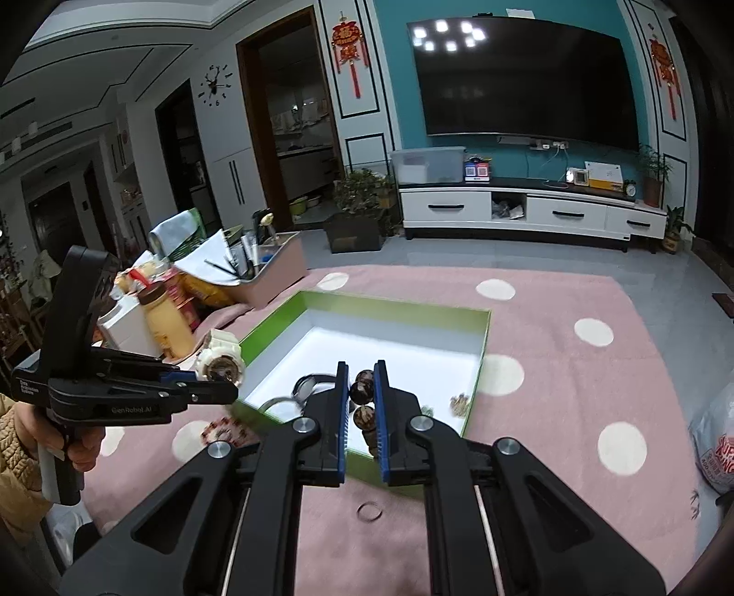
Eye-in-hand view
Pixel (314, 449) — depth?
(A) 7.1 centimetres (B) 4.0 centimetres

A

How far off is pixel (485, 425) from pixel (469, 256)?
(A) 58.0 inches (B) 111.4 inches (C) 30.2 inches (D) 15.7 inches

A

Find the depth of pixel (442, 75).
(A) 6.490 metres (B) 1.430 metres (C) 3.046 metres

B

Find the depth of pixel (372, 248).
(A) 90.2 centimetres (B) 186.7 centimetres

B

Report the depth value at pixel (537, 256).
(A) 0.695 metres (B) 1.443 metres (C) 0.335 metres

B

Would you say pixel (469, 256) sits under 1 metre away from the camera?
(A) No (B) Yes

A

